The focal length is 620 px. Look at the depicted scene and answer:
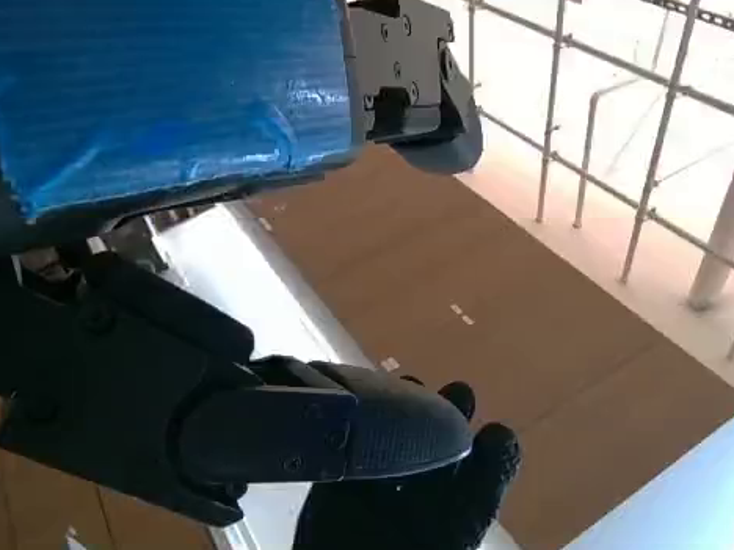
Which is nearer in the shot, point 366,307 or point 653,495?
point 653,495

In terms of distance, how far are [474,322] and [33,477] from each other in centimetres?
158.6

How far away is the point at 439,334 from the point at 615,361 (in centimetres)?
61.1

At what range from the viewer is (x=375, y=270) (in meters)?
2.560

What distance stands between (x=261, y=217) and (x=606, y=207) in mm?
1674

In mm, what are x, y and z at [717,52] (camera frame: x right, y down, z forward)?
(1330, -845, 2322)

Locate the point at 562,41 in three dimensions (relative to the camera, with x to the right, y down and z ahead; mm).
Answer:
(901, -1078, 2829)

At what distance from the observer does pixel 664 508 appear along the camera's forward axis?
39.86 inches

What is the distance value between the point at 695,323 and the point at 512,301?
85.9 cm

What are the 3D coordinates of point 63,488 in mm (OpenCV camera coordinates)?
(-958, 674, 1921)

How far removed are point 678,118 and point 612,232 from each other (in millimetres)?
608

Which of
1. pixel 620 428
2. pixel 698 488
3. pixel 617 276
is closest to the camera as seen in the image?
pixel 698 488

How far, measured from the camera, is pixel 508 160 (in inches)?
135.33

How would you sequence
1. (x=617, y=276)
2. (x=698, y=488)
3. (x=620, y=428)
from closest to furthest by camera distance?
(x=698, y=488), (x=620, y=428), (x=617, y=276)

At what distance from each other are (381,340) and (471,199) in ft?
2.826

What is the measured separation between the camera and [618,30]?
2597 mm

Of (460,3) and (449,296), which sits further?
(460,3)

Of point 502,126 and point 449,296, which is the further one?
point 502,126

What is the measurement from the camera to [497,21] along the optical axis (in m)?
3.193

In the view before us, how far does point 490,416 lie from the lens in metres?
2.027

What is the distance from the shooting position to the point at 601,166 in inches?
118.10

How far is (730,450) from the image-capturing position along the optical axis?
1.074 meters

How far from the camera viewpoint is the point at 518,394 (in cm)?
206.6
